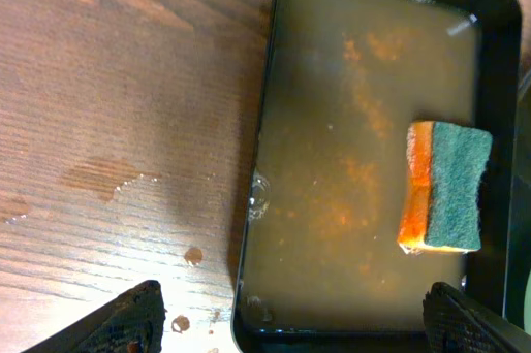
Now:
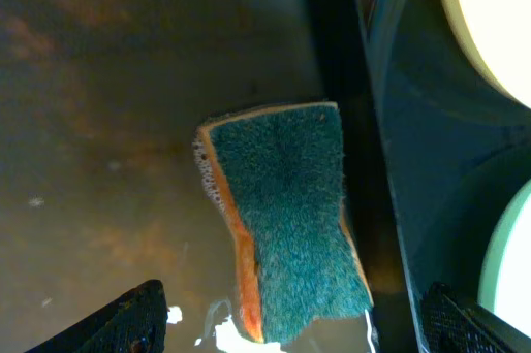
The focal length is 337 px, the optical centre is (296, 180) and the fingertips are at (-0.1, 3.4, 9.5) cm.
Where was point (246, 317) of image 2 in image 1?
[406, 232]
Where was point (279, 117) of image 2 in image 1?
[462, 129]
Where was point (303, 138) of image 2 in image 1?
[471, 144]
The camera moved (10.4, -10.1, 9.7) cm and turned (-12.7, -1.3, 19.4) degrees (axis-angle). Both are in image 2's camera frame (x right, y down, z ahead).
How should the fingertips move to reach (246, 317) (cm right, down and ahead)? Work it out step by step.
Match in image 1: (406, 232)
Lens distortion: small
With the camera's turn undone = (406, 232) rotated by (12.7, 1.3, -19.4) degrees = (413, 117)
Shift in y = 117 − 317 = -200 px
Pixels from centre = 117 − 180 = -63 px
Depth = (focal length × move down − pixels from centre × move ahead) / shift = (337 × (-10.1) − (-63) × 9.7) / (-200) = (-3403.7 − (-611.1)) / (-200) = -2792.6 / (-200) = 14.0 cm
Right of the camera = (x − centre x) × depth / focal length = (246 − 296) × 14.0 / 337 = -2.1 cm
Down from the camera = (y − centre y) × depth / focal length = (317 − 180) × 14.0 / 337 = 5.7 cm
From the fingertips = (right, down, depth) − fingertips = (-2.1, 5.7, 14.0) − (-0.1, 3.4, 9.5) = (-2.0, 2.3, 4.5) cm
Between the fingers? no
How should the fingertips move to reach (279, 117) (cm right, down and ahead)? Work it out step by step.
Match in image 1: (462, 129)
Lens distortion: small
With the camera's turn undone = (462, 129) rotated by (12.7, 1.3, -19.4) degrees = (443, -11)
Shift in x = 443 − 279 = 164 px
Pixels from centre = 443 − 296 = 147 px
Depth = (focal length × move right − pixels from centre × move ahead) / shift = (337 × 10.4 − 147 × 9.7) / 164 = (3504.8 − 1425.9) / 164 = 2078.9 / 164 = 12.7 cm
Right of the camera = (x − centre x) × depth / focal length = (279 − 296) × 12.7 / 337 = -0.6 cm
Down from the camera = (y − centre y) × depth / focal length = (117 − 180) × 12.7 / 337 = -2.4 cm
From the fingertips = (right, down, depth) − fingertips = (-0.6, -2.4, 12.7) − (-0.1, 3.4, 9.5) = (-0.5, -5.8, 3.2) cm
Between the fingers? no
